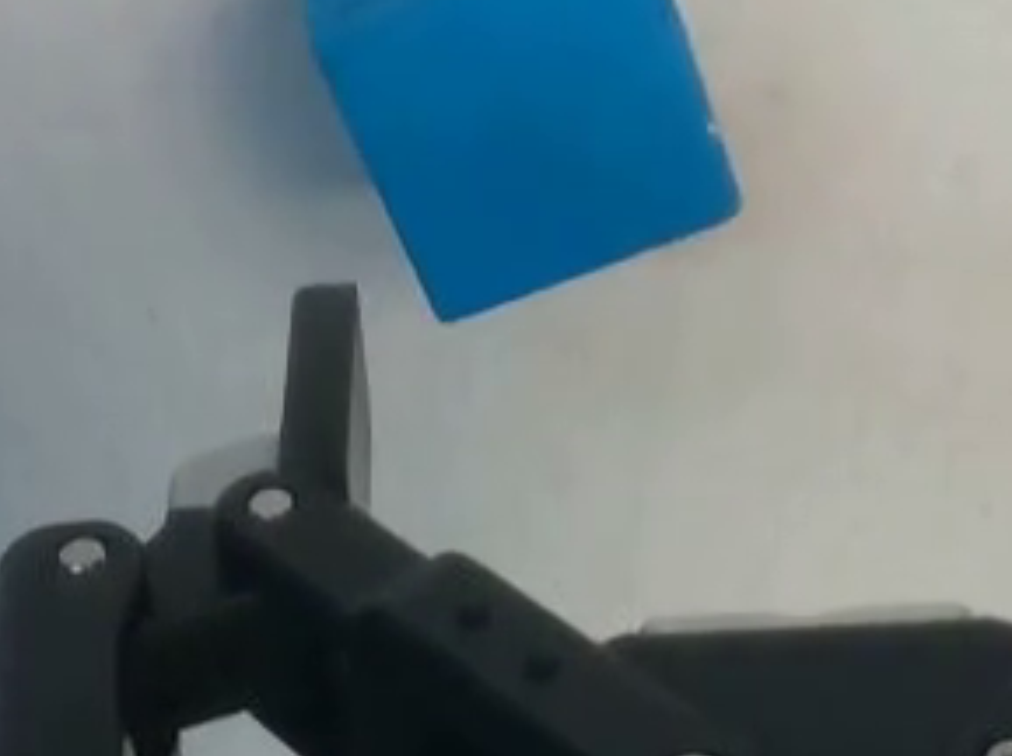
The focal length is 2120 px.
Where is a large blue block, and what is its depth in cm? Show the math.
Pixel: (502, 47)
Endpoints: (348, 122), (673, 0)
Apparent size = sqrt((673 - 348)^2 + (122 - 0)^2) = 347 px
Actual size: about 4.8 cm
Distance = focal length * actual size / apparent size = 2120 * 4.8 / 347 = 29.3 cm
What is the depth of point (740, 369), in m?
0.387
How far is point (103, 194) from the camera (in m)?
0.360
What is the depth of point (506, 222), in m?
0.310
